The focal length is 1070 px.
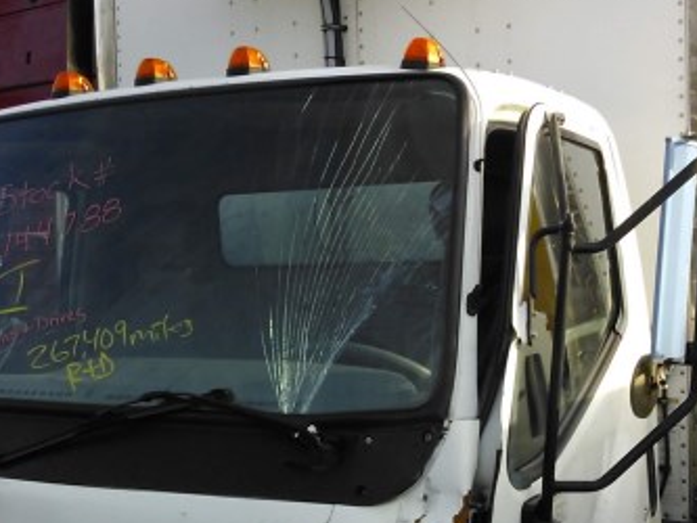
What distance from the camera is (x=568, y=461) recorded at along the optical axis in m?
2.34

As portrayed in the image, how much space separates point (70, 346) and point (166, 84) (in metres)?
0.74

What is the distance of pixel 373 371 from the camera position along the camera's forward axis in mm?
2134

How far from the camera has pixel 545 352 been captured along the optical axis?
2344mm

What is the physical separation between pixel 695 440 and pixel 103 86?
266cm

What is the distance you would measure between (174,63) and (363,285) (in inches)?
83.9

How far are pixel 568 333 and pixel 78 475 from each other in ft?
3.81

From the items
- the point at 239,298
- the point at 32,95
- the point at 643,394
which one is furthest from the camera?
the point at 32,95

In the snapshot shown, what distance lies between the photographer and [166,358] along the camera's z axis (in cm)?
231

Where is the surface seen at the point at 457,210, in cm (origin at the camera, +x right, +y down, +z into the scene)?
(23, -11, 222)

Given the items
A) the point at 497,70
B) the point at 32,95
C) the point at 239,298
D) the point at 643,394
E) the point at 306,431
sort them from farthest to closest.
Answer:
the point at 32,95 → the point at 497,70 → the point at 643,394 → the point at 239,298 → the point at 306,431

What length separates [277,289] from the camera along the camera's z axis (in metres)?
2.32

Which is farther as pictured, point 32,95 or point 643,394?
point 32,95

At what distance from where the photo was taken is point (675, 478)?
313cm

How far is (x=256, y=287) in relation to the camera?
234cm

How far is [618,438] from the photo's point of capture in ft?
8.71

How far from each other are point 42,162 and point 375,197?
3.12 feet

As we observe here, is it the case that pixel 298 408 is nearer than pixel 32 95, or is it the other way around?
pixel 298 408

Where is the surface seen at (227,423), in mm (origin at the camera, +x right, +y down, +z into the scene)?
(-239, 320, 2096)

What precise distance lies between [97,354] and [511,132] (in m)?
1.05

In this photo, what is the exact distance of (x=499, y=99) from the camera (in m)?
2.46

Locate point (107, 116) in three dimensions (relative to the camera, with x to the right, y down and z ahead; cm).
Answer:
(-60, -36, 276)

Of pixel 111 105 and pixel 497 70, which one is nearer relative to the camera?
pixel 111 105
